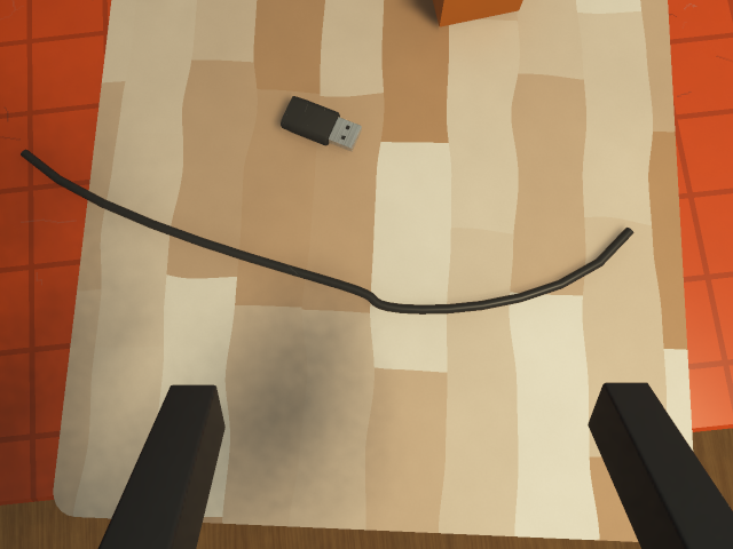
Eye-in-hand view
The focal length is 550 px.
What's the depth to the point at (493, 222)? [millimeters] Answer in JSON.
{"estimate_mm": 250}
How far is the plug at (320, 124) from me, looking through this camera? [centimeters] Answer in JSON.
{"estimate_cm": 25.1}
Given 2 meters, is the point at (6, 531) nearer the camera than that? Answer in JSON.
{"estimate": true}
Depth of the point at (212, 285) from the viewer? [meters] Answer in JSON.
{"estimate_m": 0.248}
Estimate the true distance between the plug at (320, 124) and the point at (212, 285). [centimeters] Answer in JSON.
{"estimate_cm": 8.9}
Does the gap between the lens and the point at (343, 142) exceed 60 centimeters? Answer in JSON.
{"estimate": false}
